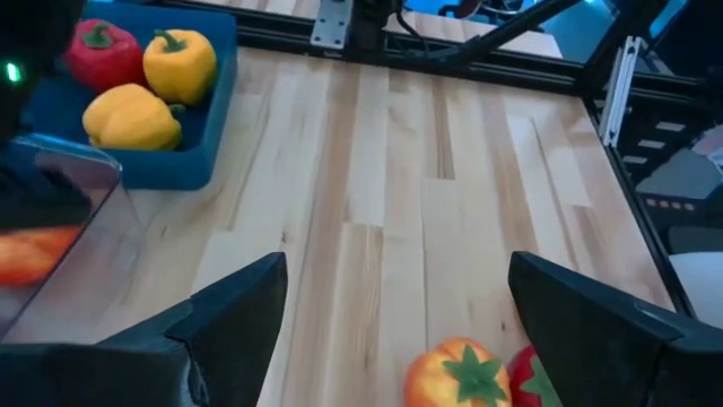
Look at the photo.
the red green-topped tomato located at x=531, y=386 horizontal offset from tool tip (metres) ... right: 0.11
lateral correction for the orange tomato located at x=458, y=378 ... right
remaining stroke from the fingertips to the orange tomato located at x=458, y=378 (metres) ... 0.10
the blue basket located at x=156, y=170 side-to-side offset from the gripper axis (metres) ... left: 0.22
approach-axis distance from the gripper tips to the red green-topped tomato located at x=531, y=386 (metres) ... 0.11
fingertip approach distance the blue basket (metres) ... 0.25
